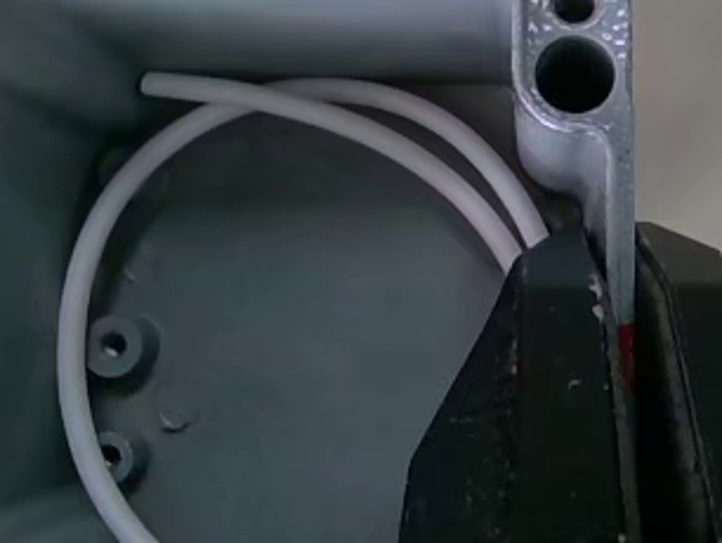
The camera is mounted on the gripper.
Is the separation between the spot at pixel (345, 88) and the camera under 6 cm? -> nope
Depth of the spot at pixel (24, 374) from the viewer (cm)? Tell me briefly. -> Its depth is about 11.6 cm.
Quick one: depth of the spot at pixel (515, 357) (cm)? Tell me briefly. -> It's roughly 7.2 cm from the lens.
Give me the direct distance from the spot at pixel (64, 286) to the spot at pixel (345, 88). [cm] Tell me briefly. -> I'd say 4.1 cm.
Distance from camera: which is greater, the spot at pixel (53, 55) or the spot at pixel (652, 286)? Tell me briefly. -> The spot at pixel (53, 55) sits farther back.
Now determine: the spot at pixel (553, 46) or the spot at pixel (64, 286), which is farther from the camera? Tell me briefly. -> The more distant is the spot at pixel (64, 286).
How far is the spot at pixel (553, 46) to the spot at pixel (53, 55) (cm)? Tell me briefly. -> That's roughly 5.4 cm.
